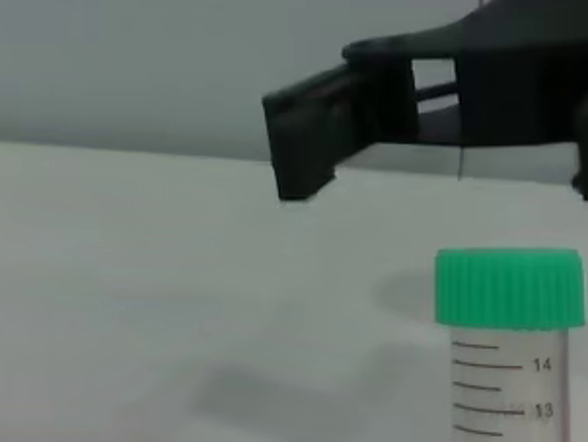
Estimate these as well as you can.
I need to know: is point (256, 217) over 1000 millimetres from the camera?
No.
What's the distance between point (256, 217) and point (577, 411)?
248 millimetres.
Does point (289, 304) or point (6, 400) sit farther from the camera?
Point (289, 304).
How far is point (195, 437) from me, looking through this camera?
528 millimetres.
i need the depth for point (345, 335)
620 millimetres.
What's the depth to point (577, 411)?
574 millimetres.
